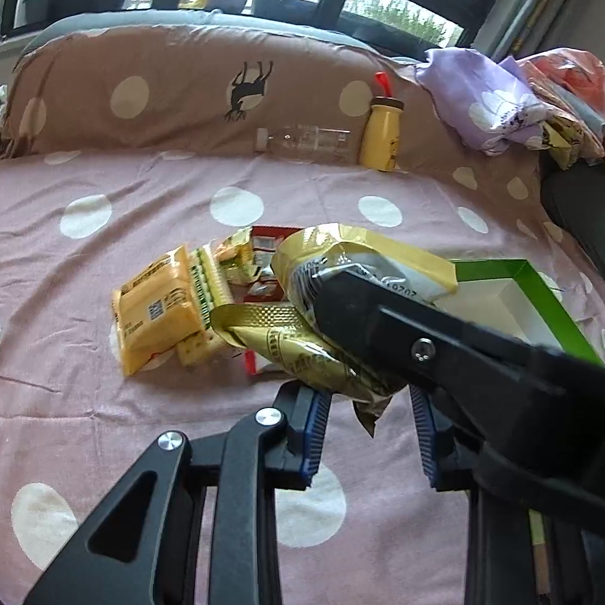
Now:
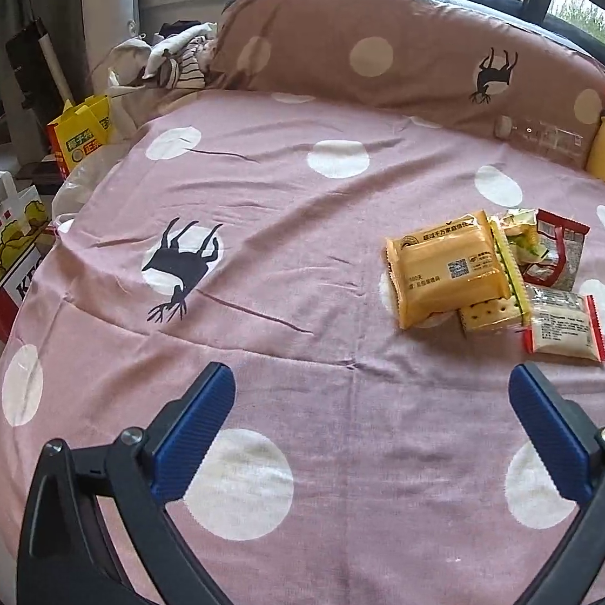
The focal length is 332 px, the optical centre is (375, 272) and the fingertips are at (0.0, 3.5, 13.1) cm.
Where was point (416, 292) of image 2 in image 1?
[129, 339]
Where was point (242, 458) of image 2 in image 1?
[41, 507]
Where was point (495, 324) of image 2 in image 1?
[207, 355]
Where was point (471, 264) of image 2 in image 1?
[165, 304]
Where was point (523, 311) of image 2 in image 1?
[223, 338]
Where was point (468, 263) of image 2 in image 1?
[162, 303]
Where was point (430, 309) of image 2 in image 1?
[149, 351]
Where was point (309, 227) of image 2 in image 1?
[56, 294]
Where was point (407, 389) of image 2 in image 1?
[138, 430]
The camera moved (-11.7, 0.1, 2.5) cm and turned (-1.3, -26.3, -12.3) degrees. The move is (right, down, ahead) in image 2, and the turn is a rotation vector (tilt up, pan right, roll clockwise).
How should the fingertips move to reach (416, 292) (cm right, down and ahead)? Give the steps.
Same point in image 1: (129, 339)
Lens distortion: too large to triangulate
Depth by eye ≈ 23.9 cm
Right of the camera = (x - centre x) * depth / focal length = (416 - 375) * 23.9 / 332 = 3.0 cm
Down from the camera = (y - centre y) * depth / focal length = (292 - 272) * 23.9 / 332 = 1.4 cm
Offset = (right, down, depth) - fingertips = (3.0, 1.4, 23.9) - (0.0, 3.5, 13.1) = (3.0, -2.1, 10.8) cm
Is that point where the fingertips would close? no
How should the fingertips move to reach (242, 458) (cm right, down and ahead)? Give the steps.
Same point in image 1: (41, 507)
Lens distortion: too large to triangulate
Depth by eye ≈ 16.3 cm
Right of the camera ≈ -7.9 cm
Down from the camera ≈ 11.1 cm
Offset = (right, down, depth) - fingertips = (-7.9, 11.1, 16.3) - (0.0, 3.5, 13.1) = (-7.9, 7.6, 3.2) cm
Is that point where the fingertips would close? no
